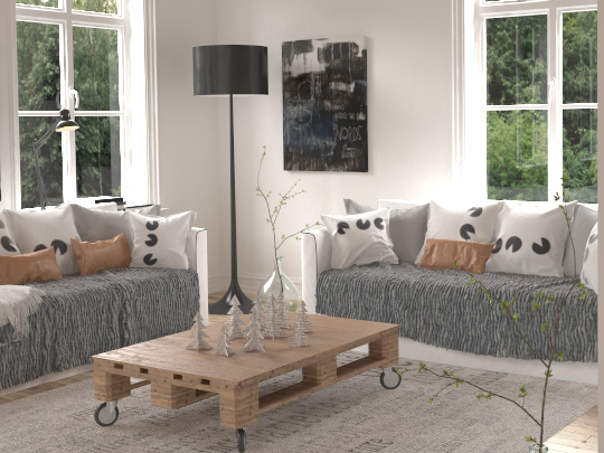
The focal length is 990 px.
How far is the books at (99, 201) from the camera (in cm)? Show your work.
Edges: (73, 201), (123, 200)
Physical span: about 32.7 cm
Span in the image = sqrt((123 - 73)^2 + (201 - 200)^2) = 50 px
Depth = focal length * physical span / span in the image = 990 * 32.7 / 50 = 647.5 cm
